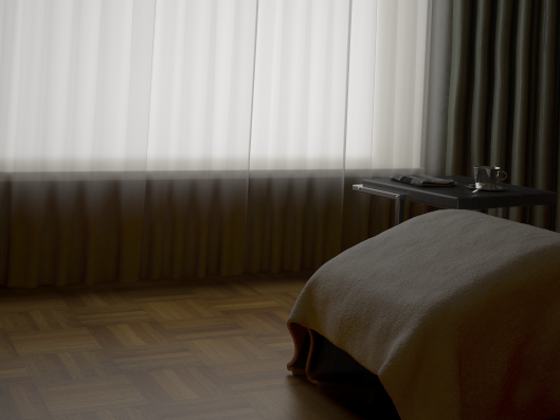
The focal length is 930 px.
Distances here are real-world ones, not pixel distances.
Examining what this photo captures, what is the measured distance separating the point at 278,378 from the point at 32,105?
4.88ft

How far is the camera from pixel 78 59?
11.9 feet

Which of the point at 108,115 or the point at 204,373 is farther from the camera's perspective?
the point at 108,115

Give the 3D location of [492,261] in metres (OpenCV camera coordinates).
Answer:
(0.54, 0.13, 2.41)

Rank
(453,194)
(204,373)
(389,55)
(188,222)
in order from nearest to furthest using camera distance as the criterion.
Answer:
(204,373) < (453,194) < (188,222) < (389,55)

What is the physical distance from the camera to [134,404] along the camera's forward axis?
2.64 m

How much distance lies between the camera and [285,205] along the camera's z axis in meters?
4.12

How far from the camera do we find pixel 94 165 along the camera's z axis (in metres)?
3.71

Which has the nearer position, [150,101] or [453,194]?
[453,194]

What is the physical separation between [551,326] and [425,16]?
7.33 feet

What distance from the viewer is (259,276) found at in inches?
166

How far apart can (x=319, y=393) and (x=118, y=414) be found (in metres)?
0.58

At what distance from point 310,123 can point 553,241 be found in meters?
1.83

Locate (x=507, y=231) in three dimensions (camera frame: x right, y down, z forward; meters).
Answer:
(0.63, 0.06, 2.59)

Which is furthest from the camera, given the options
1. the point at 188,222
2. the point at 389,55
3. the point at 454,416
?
the point at 389,55

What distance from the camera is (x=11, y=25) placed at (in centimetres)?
353

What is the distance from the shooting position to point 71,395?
2693 mm

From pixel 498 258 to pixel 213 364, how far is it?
102 centimetres

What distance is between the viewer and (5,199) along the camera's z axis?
366cm

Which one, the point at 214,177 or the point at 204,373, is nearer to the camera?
the point at 204,373

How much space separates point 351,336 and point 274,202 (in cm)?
162

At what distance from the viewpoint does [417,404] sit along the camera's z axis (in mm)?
2286

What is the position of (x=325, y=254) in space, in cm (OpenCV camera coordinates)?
(20, 19, 423)
